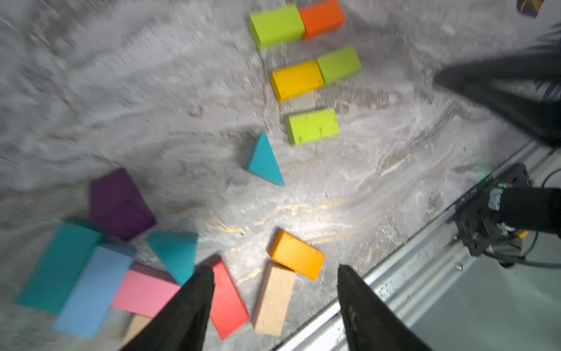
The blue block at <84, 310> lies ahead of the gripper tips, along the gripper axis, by 3 cm.
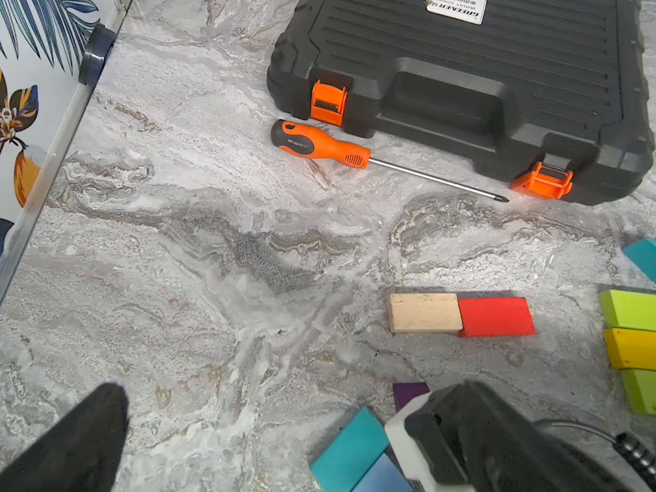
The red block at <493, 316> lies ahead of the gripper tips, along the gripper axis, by 17 cm.
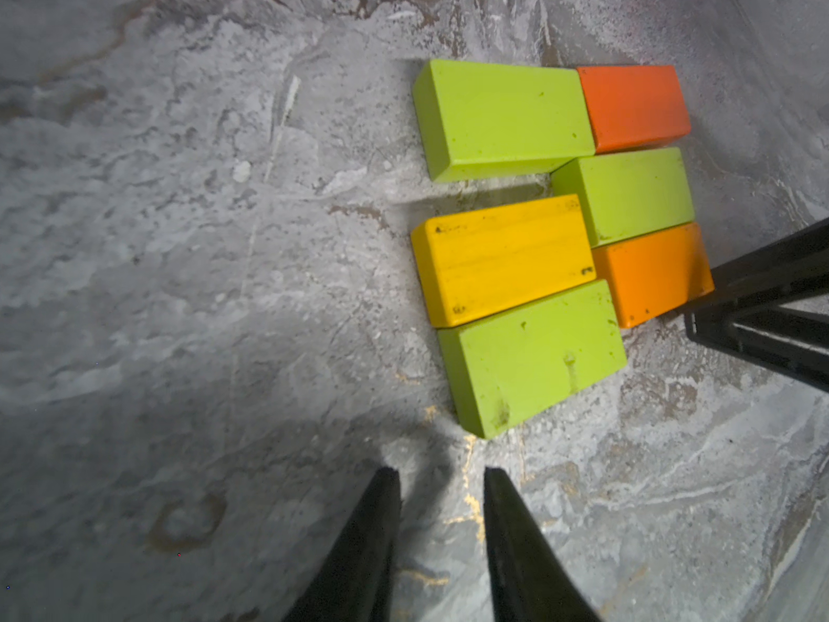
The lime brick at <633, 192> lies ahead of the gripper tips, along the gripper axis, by 6 cm.
